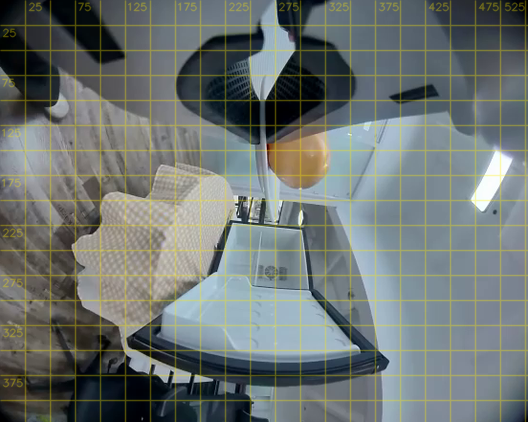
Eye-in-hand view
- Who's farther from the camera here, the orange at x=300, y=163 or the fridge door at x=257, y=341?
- the fridge door
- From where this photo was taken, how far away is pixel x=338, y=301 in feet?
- roughly 9.4 ft
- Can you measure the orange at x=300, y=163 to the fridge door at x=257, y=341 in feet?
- roughly 1.1 ft
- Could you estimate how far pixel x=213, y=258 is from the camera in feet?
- roughly 2.3 ft
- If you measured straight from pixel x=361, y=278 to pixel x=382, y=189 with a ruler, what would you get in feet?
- roughly 5.2 ft
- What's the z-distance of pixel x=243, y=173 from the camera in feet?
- roughly 6.9 ft
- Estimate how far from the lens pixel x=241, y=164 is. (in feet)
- roughly 6.6 ft
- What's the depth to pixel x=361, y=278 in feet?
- roughly 4.6 ft
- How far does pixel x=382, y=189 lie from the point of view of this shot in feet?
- roughly 6.7 ft
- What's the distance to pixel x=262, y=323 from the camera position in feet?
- roughly 1.0 ft
